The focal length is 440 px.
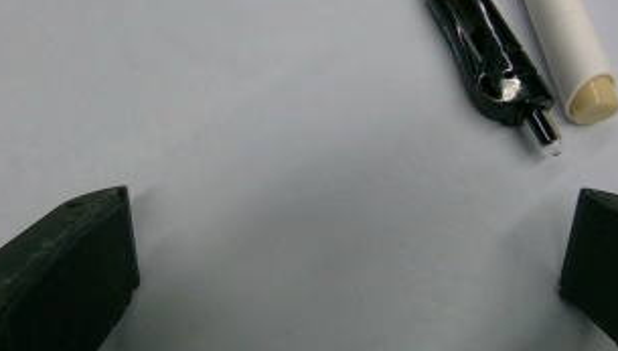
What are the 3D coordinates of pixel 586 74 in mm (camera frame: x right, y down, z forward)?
(69, -25, 109)

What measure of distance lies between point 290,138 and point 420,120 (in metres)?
0.035

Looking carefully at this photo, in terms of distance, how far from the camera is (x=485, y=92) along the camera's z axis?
11.4 centimetres

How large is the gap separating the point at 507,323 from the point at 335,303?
3.8 centimetres

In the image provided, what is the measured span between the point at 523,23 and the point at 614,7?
0.101 ft

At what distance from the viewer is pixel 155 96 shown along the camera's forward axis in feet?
0.398

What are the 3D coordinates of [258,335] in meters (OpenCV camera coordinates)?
(-0.011, 0.035, 0.095)

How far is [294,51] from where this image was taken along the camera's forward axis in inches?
5.02

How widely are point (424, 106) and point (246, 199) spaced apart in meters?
0.054

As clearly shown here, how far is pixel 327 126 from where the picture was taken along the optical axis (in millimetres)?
116

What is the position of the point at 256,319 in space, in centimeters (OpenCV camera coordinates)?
(-1.2, 3.1, 9.6)

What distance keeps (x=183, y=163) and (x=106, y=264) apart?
0.042 meters

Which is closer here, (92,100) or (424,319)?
(424,319)

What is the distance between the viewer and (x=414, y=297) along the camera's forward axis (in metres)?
0.098

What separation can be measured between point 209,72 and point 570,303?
107 mm

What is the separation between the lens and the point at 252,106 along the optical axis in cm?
11.9

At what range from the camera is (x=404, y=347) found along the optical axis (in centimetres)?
9.4

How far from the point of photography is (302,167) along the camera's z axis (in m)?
0.112

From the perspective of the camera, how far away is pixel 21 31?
13.2 centimetres

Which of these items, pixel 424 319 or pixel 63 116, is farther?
pixel 63 116
